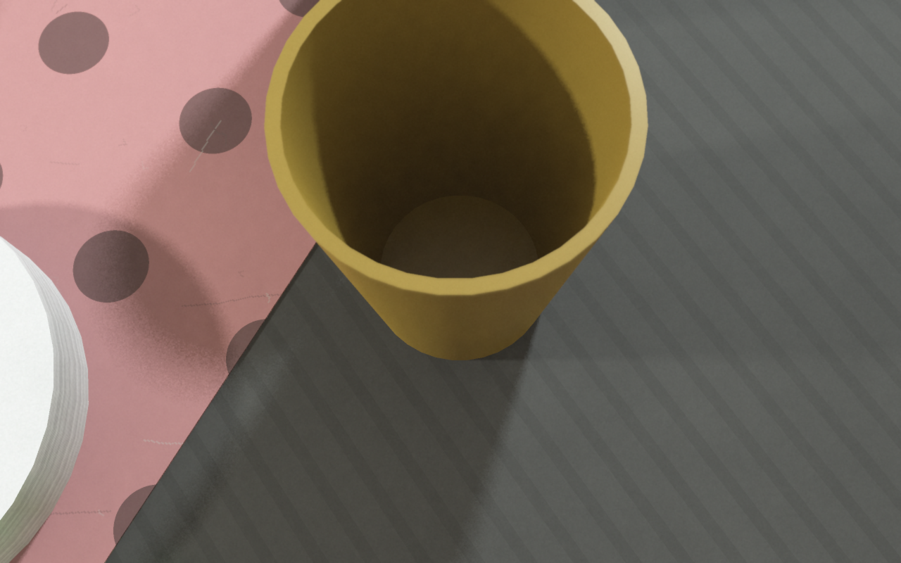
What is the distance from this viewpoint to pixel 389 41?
21.4 centimetres

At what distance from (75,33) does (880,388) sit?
25.5 cm

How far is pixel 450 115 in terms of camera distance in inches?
9.69

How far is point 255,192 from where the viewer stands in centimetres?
28.9

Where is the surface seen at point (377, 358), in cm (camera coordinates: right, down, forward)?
(-2.0, 2.1, 27.4)

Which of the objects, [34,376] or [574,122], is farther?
[34,376]

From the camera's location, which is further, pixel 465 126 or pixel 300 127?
pixel 465 126

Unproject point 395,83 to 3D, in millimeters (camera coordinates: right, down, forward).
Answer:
(-12, -45, 228)

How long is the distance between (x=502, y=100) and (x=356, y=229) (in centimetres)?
4.8

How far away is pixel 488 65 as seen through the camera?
0.23 m

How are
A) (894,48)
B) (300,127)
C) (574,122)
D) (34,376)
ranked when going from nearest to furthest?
(300,127) → (574,122) → (34,376) → (894,48)

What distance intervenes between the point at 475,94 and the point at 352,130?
31mm

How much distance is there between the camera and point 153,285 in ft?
0.92

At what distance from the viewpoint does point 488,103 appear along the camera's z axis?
0.24 metres

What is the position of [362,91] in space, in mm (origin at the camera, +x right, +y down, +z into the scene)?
(-19, -42, 222)

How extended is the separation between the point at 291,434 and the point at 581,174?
0.11m

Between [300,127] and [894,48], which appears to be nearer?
[300,127]

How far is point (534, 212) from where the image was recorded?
0.879ft

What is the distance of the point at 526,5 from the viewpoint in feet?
0.67

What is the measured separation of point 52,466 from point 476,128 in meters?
0.14

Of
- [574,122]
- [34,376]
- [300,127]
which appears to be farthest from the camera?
[34,376]

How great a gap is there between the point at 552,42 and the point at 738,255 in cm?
10.4

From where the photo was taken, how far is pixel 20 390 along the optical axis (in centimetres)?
24.8
